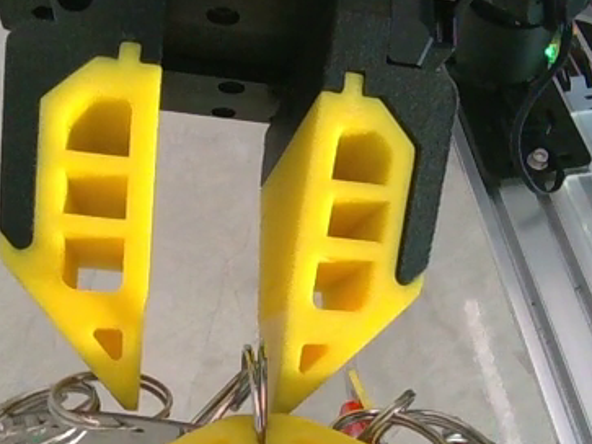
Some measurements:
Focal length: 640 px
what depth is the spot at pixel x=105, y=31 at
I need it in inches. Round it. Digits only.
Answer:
4
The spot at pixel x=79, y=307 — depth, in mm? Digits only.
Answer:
108
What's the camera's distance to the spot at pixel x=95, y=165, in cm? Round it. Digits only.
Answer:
11
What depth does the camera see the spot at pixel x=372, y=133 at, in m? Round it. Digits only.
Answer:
0.12
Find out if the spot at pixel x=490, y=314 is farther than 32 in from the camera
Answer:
No.
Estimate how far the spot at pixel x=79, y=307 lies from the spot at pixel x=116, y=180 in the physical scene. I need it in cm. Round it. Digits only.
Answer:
2
